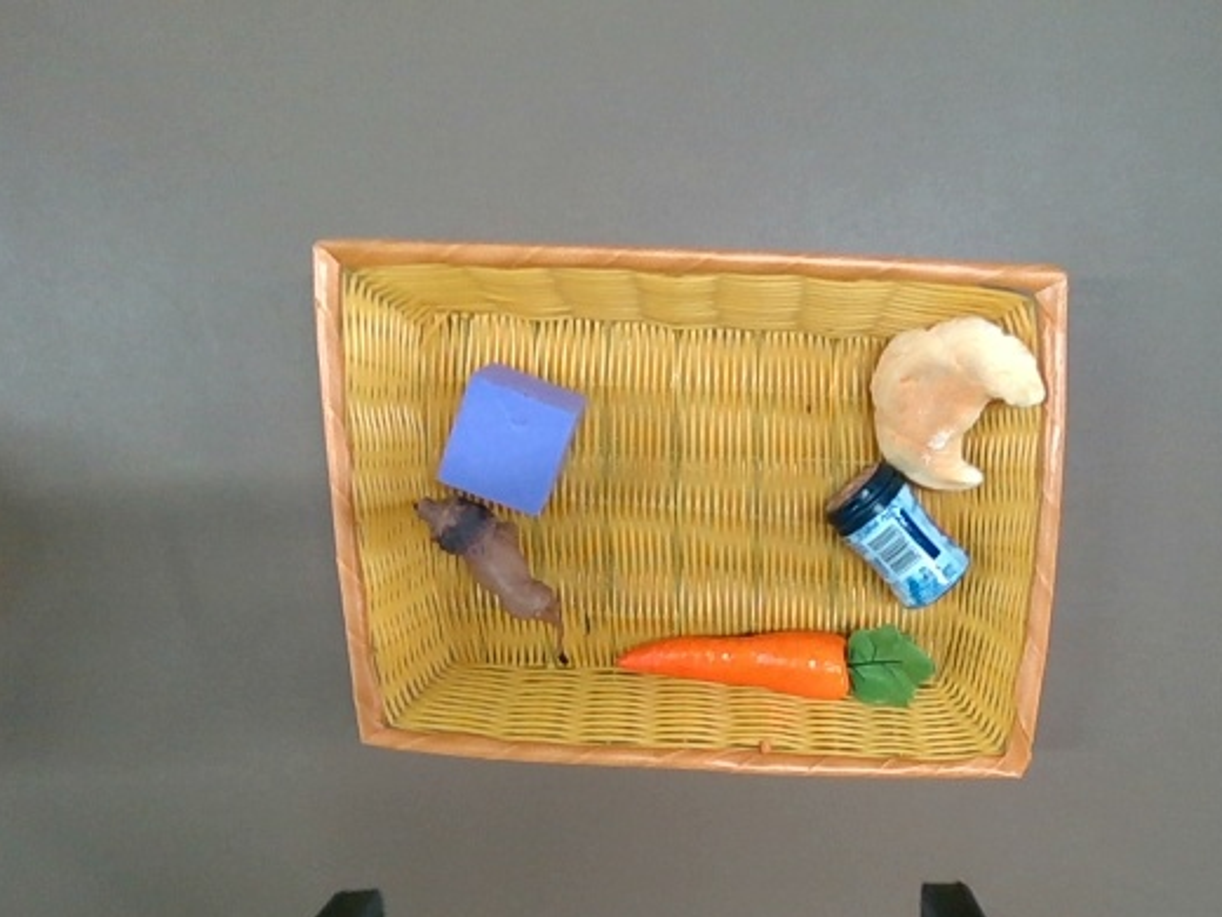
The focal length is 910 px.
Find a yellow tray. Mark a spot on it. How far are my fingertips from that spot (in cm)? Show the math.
Where the fingertips would meet: at (657, 899), depth ≈ 16.4 cm
Yellow tray: at (1032, 516), depth ≈ 50.3 cm
Ahead = object depth - fingertip depth = 50.3 - 16.4 = 33.9 cm
Right of the fingertips ≈ 18.6 cm
Down from the fingertips ≈ -8.9 cm
Distance = √(ahead² + right² + down²) = √(33.9² + 18.6² + (-8.9)²) = 39.7 cm
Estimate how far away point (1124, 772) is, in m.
0.588
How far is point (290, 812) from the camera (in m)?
0.606
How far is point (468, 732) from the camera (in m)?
0.531
